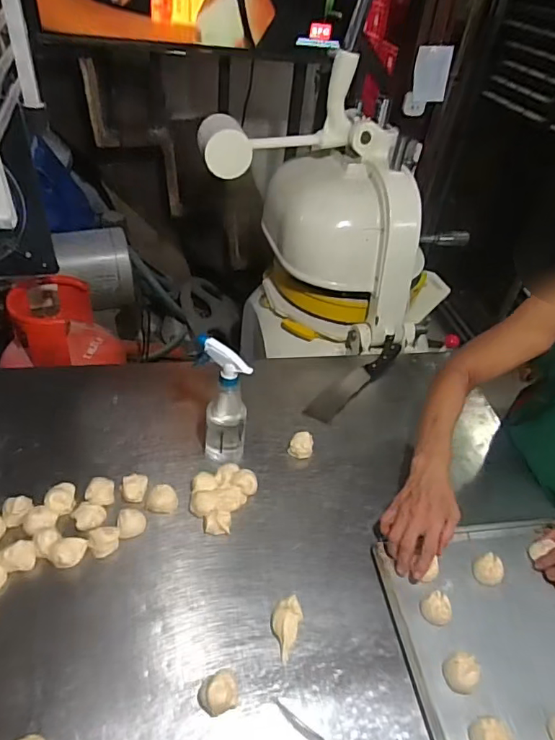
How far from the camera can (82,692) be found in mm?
598

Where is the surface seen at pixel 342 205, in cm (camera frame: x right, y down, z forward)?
(14.2, -35.6, 106.1)

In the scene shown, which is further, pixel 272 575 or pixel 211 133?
pixel 211 133

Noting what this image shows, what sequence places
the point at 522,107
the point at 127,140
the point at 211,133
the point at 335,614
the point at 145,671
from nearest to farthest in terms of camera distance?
the point at 145,671, the point at 335,614, the point at 211,133, the point at 127,140, the point at 522,107

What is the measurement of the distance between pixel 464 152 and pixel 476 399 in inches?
64.19

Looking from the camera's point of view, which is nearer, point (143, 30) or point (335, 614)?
point (335, 614)

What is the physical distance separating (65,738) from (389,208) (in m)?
0.993

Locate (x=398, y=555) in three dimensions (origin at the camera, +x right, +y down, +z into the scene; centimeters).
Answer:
(17.9, 27.4, 72.3)

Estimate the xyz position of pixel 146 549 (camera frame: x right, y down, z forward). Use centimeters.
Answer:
(-19.7, 27.1, 73.5)

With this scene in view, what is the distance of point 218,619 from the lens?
680mm

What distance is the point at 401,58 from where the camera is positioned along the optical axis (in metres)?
1.239

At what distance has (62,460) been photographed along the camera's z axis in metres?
0.836

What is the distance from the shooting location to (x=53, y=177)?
4.457 ft

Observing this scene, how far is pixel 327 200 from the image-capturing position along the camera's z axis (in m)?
1.068

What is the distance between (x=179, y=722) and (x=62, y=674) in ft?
0.517

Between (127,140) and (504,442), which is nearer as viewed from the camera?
(504,442)

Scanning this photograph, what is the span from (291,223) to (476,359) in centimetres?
50.8

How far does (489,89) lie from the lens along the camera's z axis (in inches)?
77.77

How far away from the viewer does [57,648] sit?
62.8cm

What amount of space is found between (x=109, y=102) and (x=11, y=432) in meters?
0.903

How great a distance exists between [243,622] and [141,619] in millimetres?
139

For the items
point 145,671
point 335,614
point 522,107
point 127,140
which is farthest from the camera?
point 522,107

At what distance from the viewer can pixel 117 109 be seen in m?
1.272
